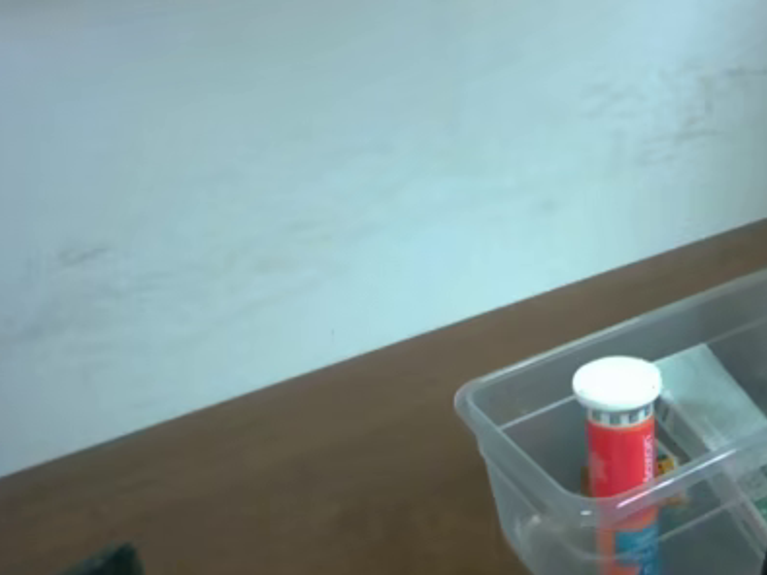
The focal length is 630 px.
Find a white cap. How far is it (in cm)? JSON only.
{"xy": [618, 381], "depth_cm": 24.9}
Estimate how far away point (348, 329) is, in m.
0.649
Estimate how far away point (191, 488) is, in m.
0.490
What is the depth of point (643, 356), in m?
0.392
